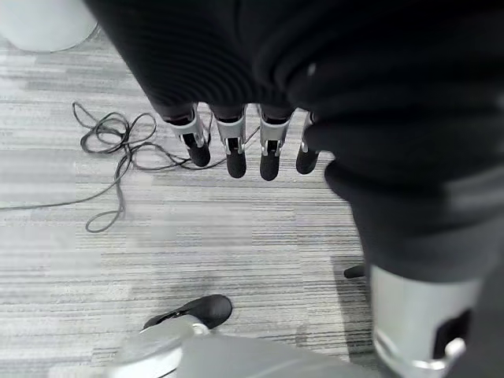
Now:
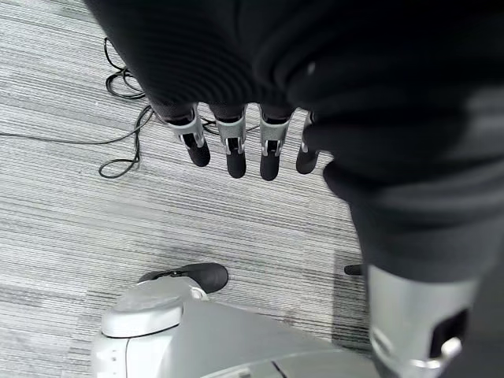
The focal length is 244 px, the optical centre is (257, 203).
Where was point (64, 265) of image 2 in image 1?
[66, 328]
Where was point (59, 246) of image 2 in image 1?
[57, 309]
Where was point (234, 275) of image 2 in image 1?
[237, 302]
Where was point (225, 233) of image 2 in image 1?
[220, 262]
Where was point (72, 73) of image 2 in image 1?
[45, 140]
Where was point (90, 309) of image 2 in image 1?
[99, 367]
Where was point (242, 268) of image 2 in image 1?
[243, 293]
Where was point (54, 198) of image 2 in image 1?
[46, 263]
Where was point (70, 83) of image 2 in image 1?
[45, 150]
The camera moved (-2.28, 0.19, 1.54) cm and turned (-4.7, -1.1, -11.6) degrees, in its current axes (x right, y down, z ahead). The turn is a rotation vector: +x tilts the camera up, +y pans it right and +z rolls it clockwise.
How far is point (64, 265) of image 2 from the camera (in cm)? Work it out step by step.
Same point in image 1: (66, 328)
Lens distortion: small
Without the rotation = (66, 328) rotated by (4.7, 1.1, 11.6) degrees = (61, 264)
Disparity in x = 61 - 64 = -3 px, too small to triangulate
Depth by eye ≈ 49.6 cm
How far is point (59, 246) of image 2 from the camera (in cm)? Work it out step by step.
Same point in image 1: (57, 309)
Lens distortion: small
Without the rotation = (57, 309) rotated by (4.7, 1.1, 11.6) degrees = (55, 245)
Disparity in x = 55 - 59 = -4 px, too small to triangulate
Depth by eye ≈ 50.2 cm
